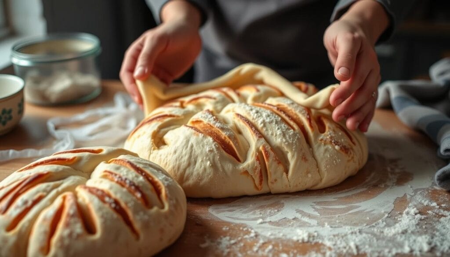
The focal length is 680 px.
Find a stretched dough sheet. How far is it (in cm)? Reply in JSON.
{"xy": [231, 81], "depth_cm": 104.2}
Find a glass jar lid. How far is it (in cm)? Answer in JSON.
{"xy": [55, 48], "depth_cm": 128.1}
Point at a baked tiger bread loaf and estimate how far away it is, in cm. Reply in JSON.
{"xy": [245, 135], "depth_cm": 91.2}
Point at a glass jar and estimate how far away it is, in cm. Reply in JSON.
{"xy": [58, 68], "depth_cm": 119.5}
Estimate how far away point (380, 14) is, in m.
1.028
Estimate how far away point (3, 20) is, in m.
1.652
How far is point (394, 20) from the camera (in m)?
1.055
